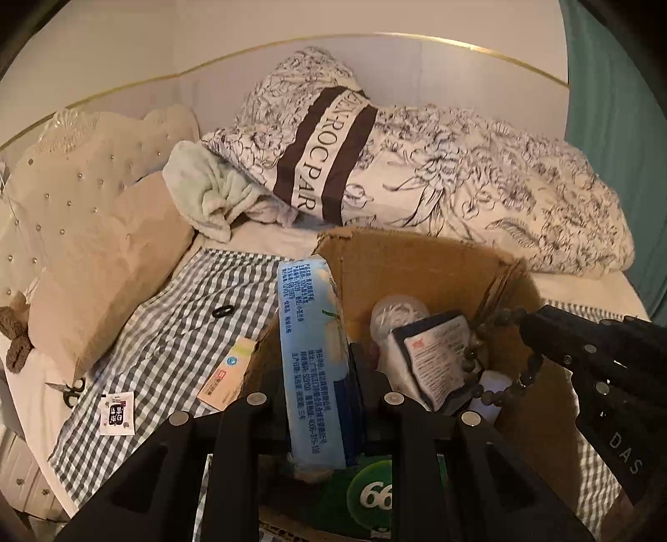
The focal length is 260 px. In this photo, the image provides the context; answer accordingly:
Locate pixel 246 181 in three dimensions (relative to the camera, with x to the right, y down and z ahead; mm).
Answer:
(-168, -227, 510)

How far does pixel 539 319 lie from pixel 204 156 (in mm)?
664

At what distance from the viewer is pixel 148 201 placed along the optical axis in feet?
1.55

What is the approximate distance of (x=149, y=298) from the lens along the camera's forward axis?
388mm

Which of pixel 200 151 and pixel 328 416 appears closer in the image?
pixel 328 416

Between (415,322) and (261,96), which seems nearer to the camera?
(415,322)

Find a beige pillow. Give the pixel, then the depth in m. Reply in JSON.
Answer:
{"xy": [109, 283], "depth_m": 0.318}

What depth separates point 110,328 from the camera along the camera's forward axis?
0.960 ft

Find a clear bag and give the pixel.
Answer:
[395, 312]

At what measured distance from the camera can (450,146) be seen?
1.309ft

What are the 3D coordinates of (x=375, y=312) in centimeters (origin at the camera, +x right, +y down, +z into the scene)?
(5.3, 2.6, 25.8)

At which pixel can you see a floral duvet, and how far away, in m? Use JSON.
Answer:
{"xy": [479, 188], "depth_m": 0.380}

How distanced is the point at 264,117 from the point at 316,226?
1.147ft

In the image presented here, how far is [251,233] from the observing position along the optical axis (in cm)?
56.6

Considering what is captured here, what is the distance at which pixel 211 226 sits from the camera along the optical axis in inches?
20.57

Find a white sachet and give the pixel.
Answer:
(117, 412)

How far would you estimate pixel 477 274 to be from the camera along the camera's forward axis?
0.25m

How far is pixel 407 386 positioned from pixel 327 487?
96 millimetres

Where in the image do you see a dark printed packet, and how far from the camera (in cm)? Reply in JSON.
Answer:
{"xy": [437, 354], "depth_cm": 20.5}

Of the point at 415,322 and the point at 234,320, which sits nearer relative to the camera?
the point at 415,322

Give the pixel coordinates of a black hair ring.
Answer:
[221, 311]

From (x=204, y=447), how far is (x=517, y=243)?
1.717 ft

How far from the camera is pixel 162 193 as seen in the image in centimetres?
49.1
